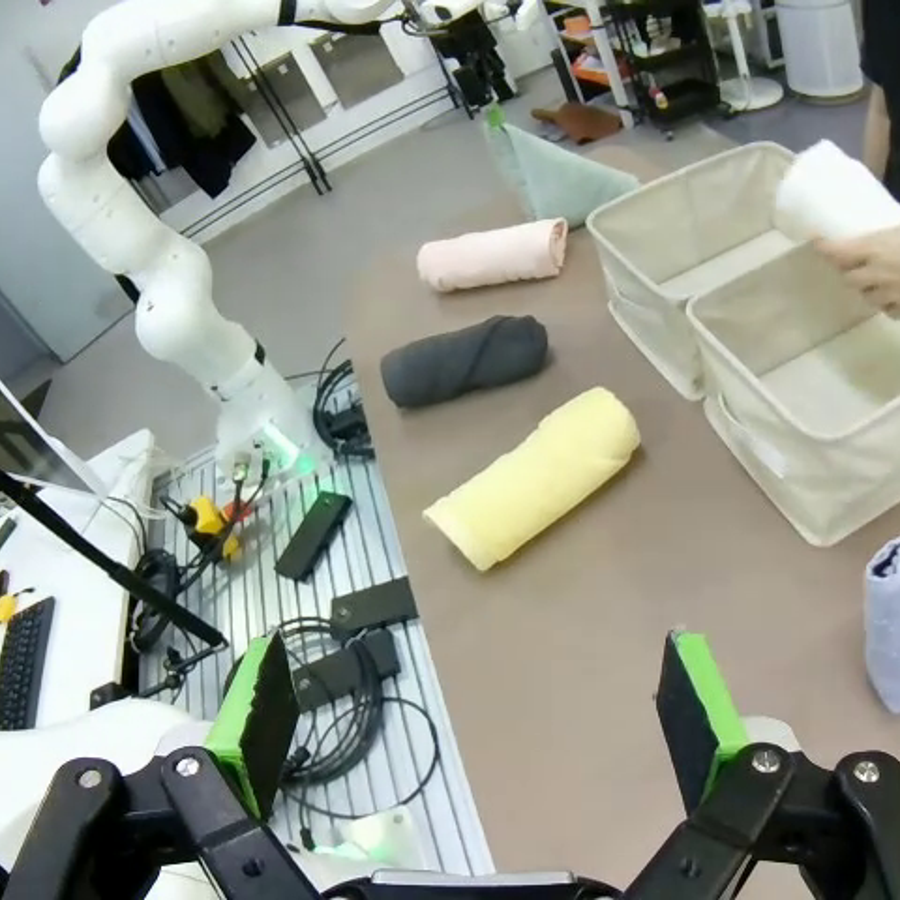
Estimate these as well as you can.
To tow the keyboard at [25, 642] toward the nearer side edge of the picture, do you pull it right? Answer: No.
If this photo were printed across a two-page spread, which page would the keyboard at [25, 642] be on, right or left? Answer: Left.
